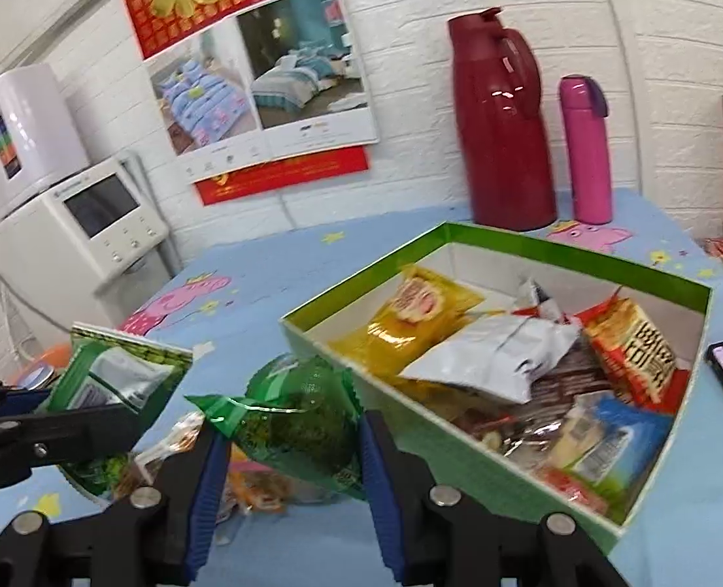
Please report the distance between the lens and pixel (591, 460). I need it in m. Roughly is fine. Somewhere near 0.17 metres.
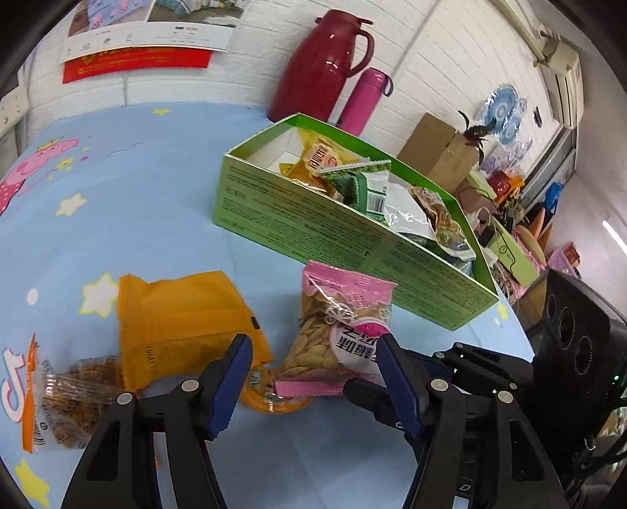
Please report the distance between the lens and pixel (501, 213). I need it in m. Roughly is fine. Somewhere near 1.02 metres.
